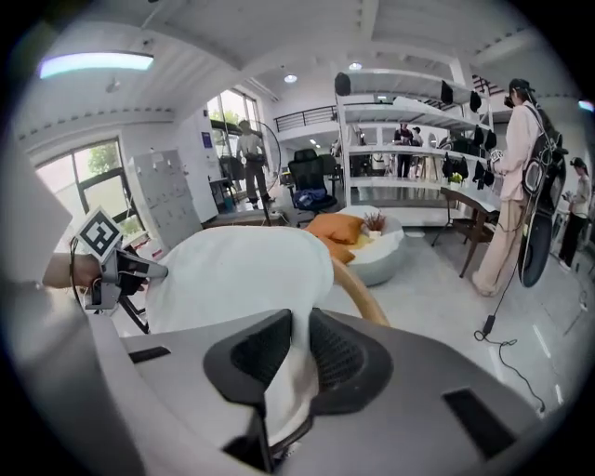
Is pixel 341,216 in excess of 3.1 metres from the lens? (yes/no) No
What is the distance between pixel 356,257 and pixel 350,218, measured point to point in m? Approx. 0.48 metres
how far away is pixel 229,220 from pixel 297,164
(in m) Approx. 1.81 metres
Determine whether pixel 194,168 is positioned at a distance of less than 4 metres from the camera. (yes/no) Yes
